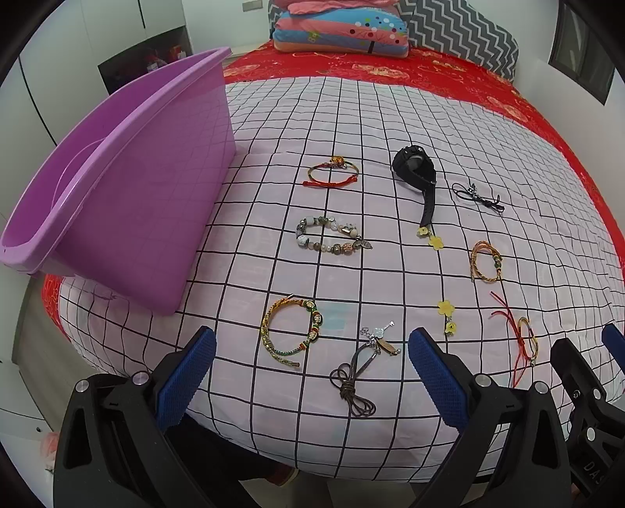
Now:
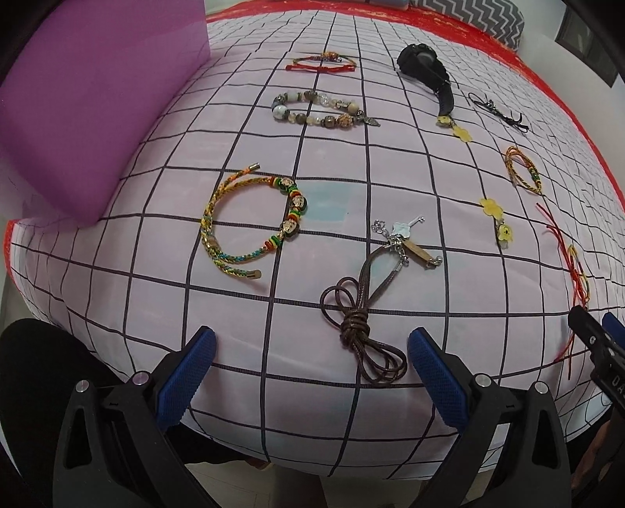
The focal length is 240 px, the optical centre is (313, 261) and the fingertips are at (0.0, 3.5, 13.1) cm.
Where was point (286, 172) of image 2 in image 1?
[309, 294]
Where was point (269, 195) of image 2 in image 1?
[299, 311]
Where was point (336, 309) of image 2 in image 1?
[337, 379]
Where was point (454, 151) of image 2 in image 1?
[425, 263]
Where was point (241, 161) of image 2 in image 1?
[280, 285]
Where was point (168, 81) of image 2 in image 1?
[209, 193]
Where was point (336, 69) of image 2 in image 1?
[343, 183]
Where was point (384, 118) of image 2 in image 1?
[376, 239]
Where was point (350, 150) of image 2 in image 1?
[350, 275]
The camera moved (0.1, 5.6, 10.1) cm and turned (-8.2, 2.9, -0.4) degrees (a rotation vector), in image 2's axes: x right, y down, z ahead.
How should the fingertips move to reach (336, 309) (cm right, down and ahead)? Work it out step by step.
Same point in image 1: (337, 379)
Lens distortion: too large to triangulate
Depth by eye ~ 11.6 cm
Right of the camera = (x - centre x) * depth / focal length = (336 - 313) * 11.6 / 240 = 1.1 cm
Down from the camera = (y - centre y) * depth / focal length = (309 - 261) * 11.6 / 240 = 2.3 cm
Offset = (right, down, depth) - fingertips = (1.1, 2.3, 11.6) - (0.0, 3.5, 13.1) = (1.1, -1.2, -1.5) cm
Between the fingers? maybe
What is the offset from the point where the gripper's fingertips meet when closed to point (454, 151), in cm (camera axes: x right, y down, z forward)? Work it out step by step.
Same point in image 1: (425, 263)
Lens distortion: too large to triangulate
Depth by eye ~ 15.8 cm
Right of the camera ~ 11.6 cm
Down from the camera ~ -9.1 cm
Offset = (right, down, depth) - fingertips = (11.6, -9.1, 15.8) - (0.0, 3.5, 13.1) = (11.6, -12.6, 2.7) cm
Between the fingers? no
